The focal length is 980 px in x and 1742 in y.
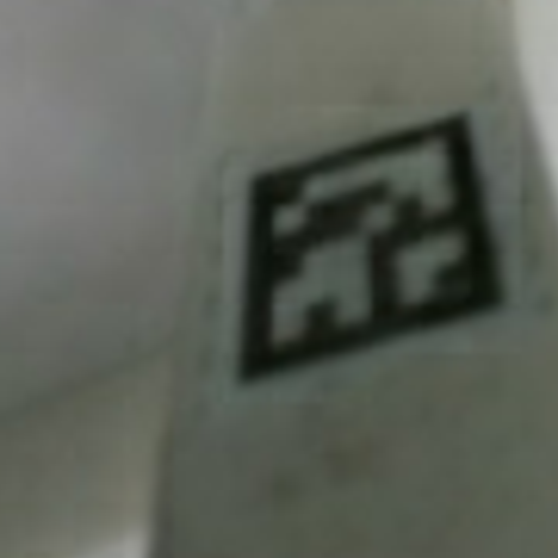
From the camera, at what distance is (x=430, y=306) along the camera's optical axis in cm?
7.3

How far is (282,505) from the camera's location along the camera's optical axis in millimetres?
65

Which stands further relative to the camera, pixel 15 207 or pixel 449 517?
pixel 15 207

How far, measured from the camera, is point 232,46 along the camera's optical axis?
0.111m

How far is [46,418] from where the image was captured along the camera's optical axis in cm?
15.5

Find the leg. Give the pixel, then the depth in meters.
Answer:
(387,443), 0.066 meters

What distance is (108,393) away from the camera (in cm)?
15.3

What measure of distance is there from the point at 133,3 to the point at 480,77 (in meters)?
0.064

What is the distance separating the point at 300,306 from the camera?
0.254 ft

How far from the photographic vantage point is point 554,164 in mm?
117

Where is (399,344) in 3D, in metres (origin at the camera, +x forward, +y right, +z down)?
(0.071, 0.009, 0.003)

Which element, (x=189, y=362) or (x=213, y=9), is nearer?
(x=189, y=362)

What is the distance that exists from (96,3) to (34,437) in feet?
0.128

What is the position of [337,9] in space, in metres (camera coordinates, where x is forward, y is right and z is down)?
(0.108, 0.007, -0.017)

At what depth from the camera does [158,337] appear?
0.154 metres

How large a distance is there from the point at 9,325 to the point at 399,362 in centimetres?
9.8

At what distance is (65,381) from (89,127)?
0.025m
